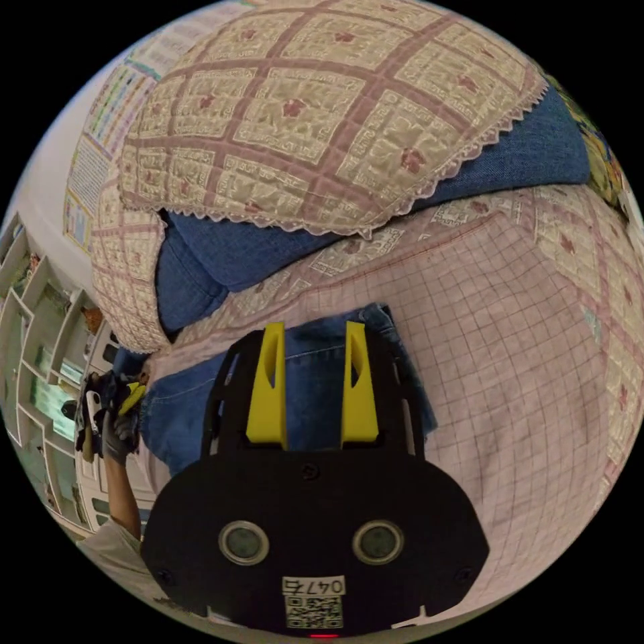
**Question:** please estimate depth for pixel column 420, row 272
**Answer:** 10.0 inches.

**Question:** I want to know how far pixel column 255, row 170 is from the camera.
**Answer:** 8.9 inches.

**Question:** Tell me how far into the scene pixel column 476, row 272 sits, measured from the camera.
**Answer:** 7.9 inches.

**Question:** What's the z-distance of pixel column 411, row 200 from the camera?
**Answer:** 9.4 inches.

